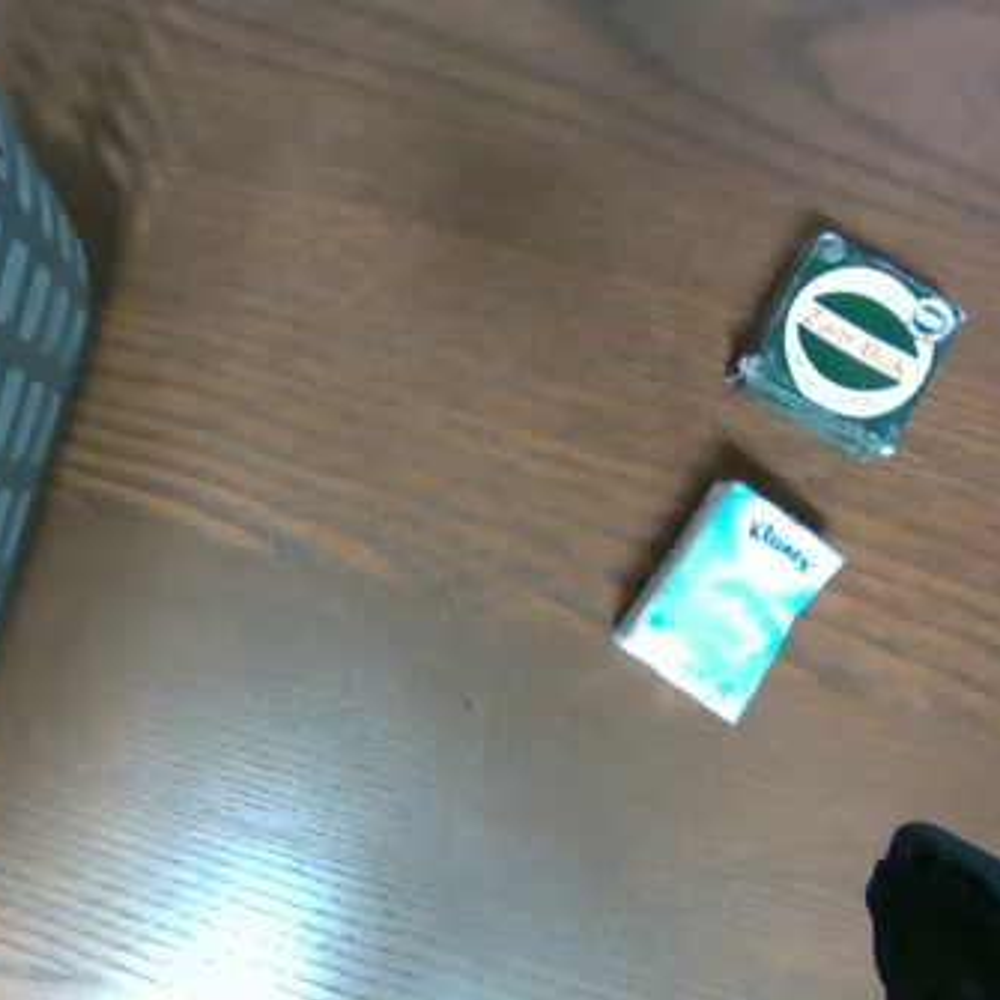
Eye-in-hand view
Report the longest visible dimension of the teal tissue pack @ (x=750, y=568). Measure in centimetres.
7.4 centimetres

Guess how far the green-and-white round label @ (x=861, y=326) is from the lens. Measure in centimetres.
35.9 centimetres

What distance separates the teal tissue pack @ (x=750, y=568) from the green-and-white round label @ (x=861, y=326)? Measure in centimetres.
10.1 centimetres

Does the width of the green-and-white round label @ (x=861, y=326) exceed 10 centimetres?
no

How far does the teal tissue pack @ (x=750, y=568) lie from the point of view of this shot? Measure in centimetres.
34.8 centimetres

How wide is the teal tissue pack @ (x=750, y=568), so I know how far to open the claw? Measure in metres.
0.050 metres

